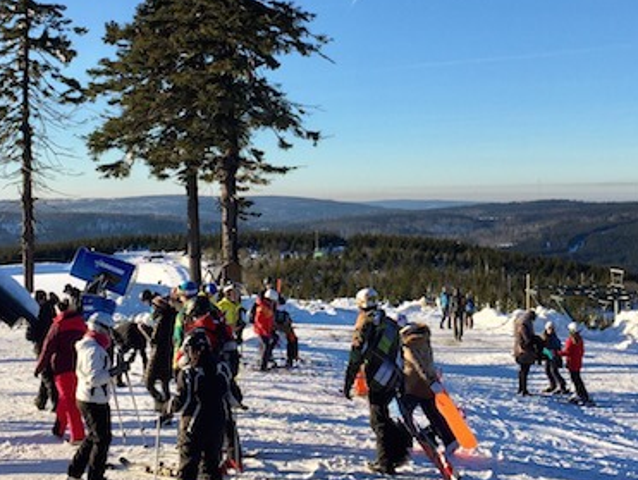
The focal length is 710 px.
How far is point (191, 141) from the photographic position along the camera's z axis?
23.2 m

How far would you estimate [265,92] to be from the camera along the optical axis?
2358 centimetres

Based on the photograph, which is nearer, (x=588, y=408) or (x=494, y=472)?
(x=494, y=472)

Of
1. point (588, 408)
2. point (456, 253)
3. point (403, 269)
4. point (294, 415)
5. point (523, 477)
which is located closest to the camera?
point (523, 477)

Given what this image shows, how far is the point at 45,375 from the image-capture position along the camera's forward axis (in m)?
10.5

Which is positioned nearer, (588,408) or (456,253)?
(588,408)

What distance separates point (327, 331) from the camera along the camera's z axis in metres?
26.0

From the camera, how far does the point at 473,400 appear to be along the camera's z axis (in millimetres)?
15180

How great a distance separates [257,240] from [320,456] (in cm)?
4943

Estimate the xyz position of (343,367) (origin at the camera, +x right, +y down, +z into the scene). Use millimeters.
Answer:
(605, 3200, 18428)

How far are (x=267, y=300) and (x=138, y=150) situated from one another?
38.7 feet

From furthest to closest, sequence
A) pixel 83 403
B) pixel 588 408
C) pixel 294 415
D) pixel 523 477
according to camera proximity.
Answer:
pixel 588 408 → pixel 294 415 → pixel 523 477 → pixel 83 403

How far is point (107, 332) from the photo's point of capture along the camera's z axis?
26.7 ft

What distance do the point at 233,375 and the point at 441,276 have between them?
3843cm

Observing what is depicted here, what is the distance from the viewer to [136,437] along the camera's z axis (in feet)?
34.4

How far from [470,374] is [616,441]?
22.6 feet

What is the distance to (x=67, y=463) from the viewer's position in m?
9.22

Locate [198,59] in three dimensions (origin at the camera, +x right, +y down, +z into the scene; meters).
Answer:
(-4.23, -6.34, 24.45)

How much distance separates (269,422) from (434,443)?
3.25m

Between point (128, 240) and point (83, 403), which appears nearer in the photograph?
point (83, 403)

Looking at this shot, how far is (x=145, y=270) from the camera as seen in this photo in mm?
40656

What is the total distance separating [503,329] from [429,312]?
14.8ft

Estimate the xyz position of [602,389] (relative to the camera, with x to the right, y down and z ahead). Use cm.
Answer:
(701, 366, 1804)
